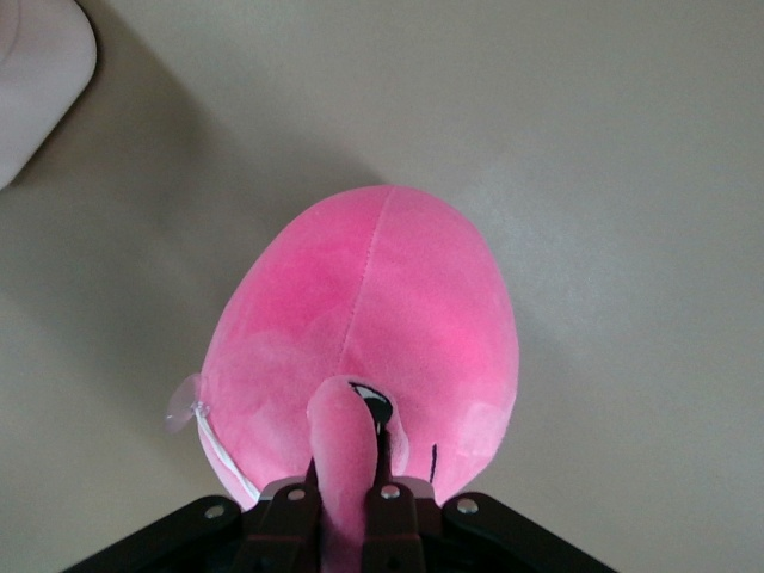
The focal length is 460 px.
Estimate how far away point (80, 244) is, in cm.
41.4
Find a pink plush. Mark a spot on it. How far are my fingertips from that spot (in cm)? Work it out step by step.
Where the fingertips would meet: pixel (354, 456), depth ≈ 16.4 cm
Pink plush: pixel (377, 293), depth ≈ 19.2 cm
Ahead = object depth - fingertip depth = 19.2 - 16.4 = 2.8 cm
Right of the fingertips ≈ 0.8 cm
Down from the fingertips ≈ -5.8 cm
Total distance = √(ahead² + right² + down²) = √(2.8² + 0.8² + (-5.8)²) = 6.5 cm
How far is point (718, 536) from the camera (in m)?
0.408
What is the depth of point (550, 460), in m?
0.409
